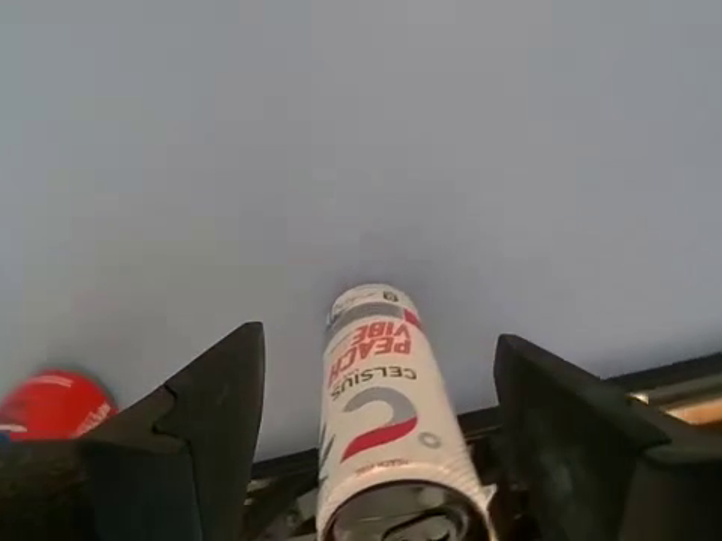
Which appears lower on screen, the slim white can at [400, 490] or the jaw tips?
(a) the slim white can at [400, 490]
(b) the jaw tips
(a)
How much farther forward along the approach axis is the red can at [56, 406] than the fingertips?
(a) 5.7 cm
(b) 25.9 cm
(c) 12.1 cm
(c)
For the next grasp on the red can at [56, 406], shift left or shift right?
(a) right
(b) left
(b)
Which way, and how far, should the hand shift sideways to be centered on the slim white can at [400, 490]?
0.8 cm to the right
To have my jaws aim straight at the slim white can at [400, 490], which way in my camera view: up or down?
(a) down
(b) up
(a)
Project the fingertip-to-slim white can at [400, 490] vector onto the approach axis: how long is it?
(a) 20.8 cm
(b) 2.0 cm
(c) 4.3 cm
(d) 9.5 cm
(b)
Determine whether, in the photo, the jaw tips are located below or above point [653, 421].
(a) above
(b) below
(a)
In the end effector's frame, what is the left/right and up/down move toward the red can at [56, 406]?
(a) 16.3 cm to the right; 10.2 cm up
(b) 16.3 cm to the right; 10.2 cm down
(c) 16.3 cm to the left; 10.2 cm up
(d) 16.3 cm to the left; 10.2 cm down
(d)
